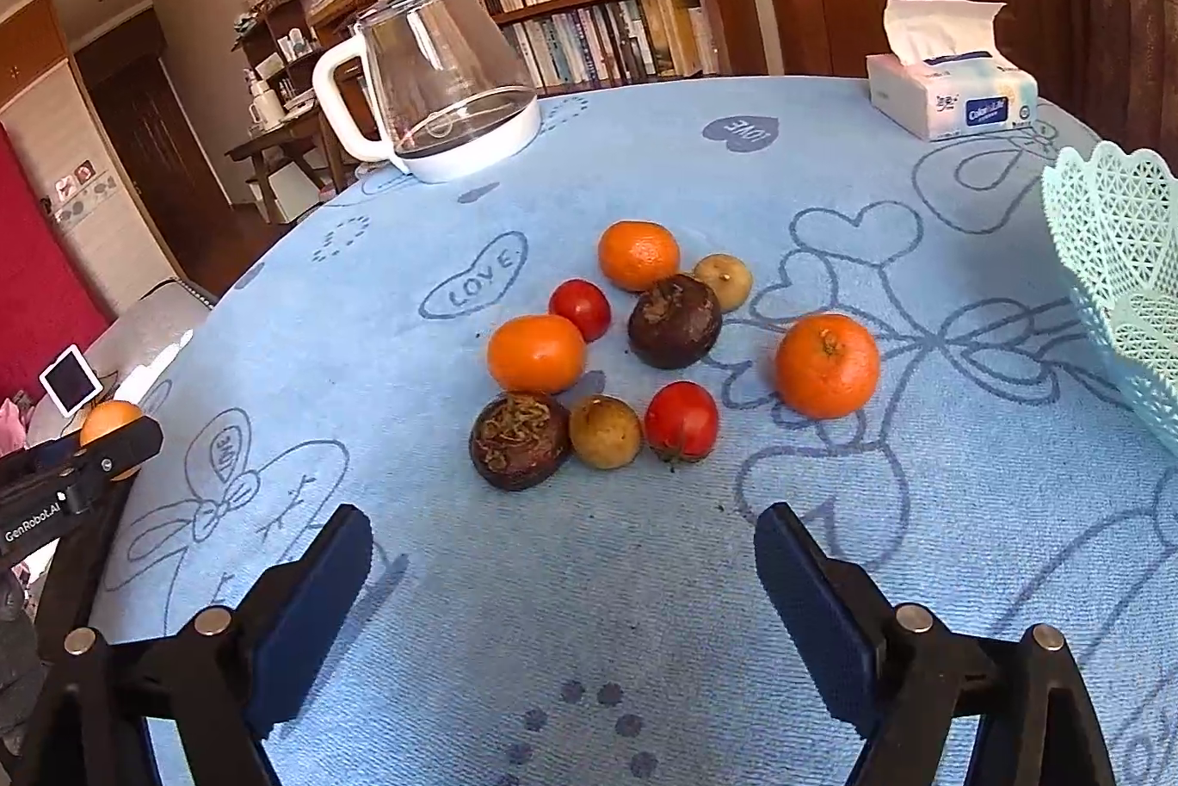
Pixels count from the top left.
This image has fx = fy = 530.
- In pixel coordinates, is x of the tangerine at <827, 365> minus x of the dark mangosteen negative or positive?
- Positive
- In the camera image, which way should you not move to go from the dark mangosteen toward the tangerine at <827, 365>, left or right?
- Left
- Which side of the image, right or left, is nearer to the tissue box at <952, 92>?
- Right
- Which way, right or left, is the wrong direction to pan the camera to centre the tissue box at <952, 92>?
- Left
